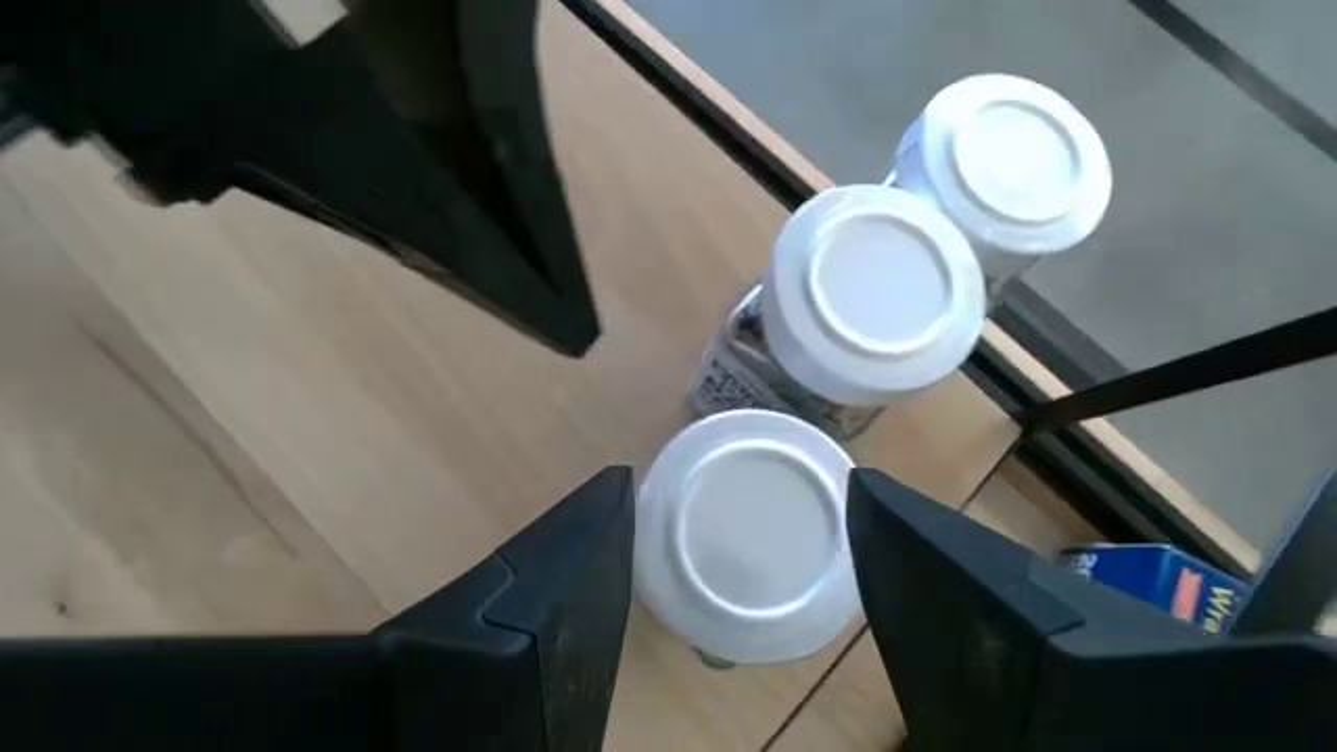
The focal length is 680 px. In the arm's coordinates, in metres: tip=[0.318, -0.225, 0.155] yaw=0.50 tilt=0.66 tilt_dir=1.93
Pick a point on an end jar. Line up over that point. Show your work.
End jar: pixel (746, 529)
Spot straight below the gripper: (730, 503)
Error right in the image ≈ 0.003 m
Error up in the image ≈ -0.005 m
Image right, in the arm's axes = (cos(yaw), sin(yaw)) = (cos(0.50), sin(0.50)) = (0.878, 0.479)
Image up, in the arm's axes = (-sin(yaw), cos(yaw)) = (-0.479, 0.878)
Move = error right × image right + error up × image up = 0.003 × (0.878, 0.479) + (-0.005) × (-0.479, 0.878) = (0.005, -0.003) m
Target = tip + move = (0.318, -0.225) + (0.005, -0.003) = (0.323, -0.228) m
Distance to move = √(0.005² + (-0.003)²) = 0.006 m
Lined up to begin with (within 0.02 m)? 0.006 < 0.02, so yes
